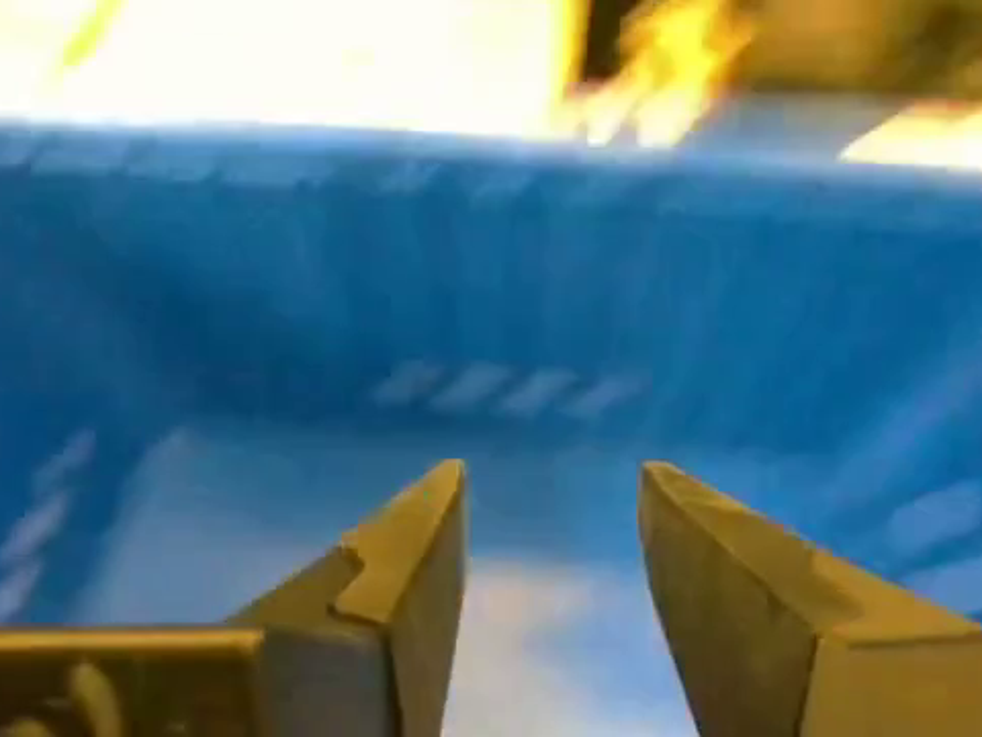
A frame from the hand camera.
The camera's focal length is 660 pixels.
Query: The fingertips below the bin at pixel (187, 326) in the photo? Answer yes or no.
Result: Yes.
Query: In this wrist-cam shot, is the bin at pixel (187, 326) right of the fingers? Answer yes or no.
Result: No.
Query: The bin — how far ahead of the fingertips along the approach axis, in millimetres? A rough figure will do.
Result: 193 mm or so.
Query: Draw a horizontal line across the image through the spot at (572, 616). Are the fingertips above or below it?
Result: In the image, the fingertips are above the spot at (572, 616).
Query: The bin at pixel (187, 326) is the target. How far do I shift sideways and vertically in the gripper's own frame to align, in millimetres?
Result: The gripper should go 151 mm left and 27 mm down.
